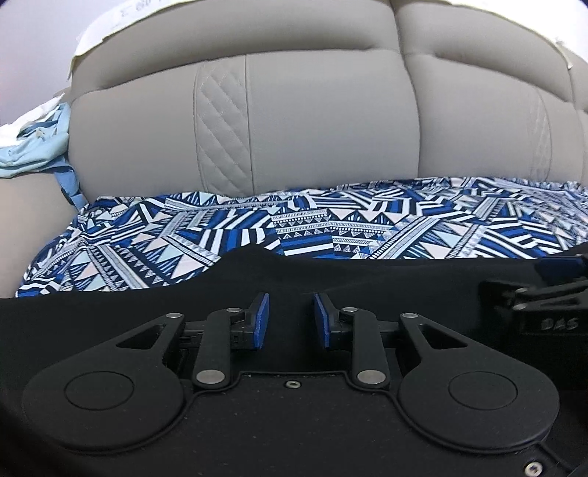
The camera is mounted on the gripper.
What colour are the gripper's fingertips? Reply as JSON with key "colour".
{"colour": "blue"}
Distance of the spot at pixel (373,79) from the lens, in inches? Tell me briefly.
Approximately 15.6 inches.
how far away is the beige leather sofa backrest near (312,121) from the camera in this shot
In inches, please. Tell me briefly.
15.6 inches, roughly.
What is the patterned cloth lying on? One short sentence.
The patterned cloth is lying on the sofa seat.
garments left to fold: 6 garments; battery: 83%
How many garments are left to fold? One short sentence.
There are 6 garments left to fold.
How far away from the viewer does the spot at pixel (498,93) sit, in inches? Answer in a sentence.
The spot at pixel (498,93) sits about 15.3 inches away.
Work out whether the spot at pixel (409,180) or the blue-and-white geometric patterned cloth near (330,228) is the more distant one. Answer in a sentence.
The spot at pixel (409,180) sits farther back.
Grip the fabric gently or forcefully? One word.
Gently
